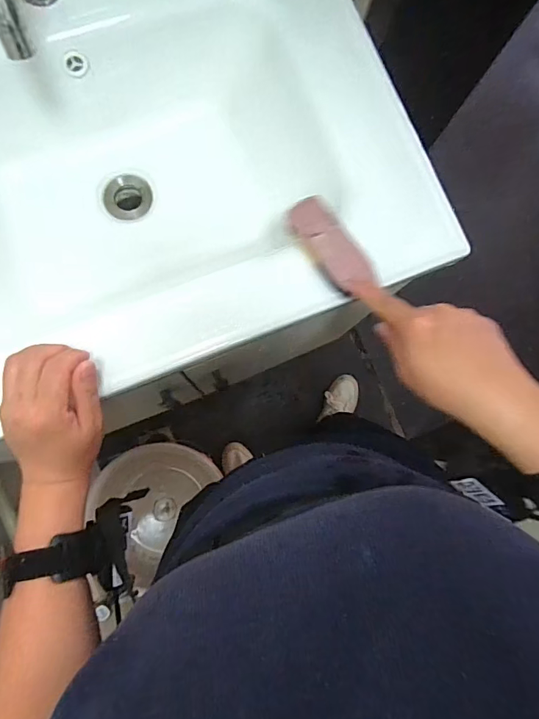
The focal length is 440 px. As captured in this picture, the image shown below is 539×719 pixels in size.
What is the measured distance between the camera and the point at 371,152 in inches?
18.76

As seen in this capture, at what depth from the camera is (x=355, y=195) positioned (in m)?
0.484

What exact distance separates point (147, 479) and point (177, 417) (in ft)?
0.908

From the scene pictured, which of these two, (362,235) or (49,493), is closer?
(49,493)

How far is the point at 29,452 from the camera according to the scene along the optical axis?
13.46 inches

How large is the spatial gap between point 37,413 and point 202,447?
3.336 feet

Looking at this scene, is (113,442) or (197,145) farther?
(113,442)

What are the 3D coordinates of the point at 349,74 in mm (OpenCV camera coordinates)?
(84, -300, 474)

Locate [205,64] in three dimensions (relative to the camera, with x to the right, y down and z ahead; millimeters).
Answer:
(-75, -345, 524)

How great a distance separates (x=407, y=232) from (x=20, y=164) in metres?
0.440

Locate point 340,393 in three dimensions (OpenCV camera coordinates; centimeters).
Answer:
(21.0, 10.3, 130.9)

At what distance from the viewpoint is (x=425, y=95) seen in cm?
117.6

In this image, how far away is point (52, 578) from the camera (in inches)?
13.17

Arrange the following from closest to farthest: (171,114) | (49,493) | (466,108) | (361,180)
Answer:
(49,493), (361,180), (171,114), (466,108)

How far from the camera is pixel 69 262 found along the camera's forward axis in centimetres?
54.5

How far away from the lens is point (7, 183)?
50.1cm

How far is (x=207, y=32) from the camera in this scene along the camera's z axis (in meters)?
0.513

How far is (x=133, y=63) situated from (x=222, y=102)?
111mm

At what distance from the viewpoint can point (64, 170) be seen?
53.5 cm

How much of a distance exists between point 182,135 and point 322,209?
0.252 metres

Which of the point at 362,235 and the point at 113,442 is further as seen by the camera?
the point at 113,442

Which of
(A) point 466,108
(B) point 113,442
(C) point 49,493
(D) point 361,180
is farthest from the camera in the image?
(A) point 466,108

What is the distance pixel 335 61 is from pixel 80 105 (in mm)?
295
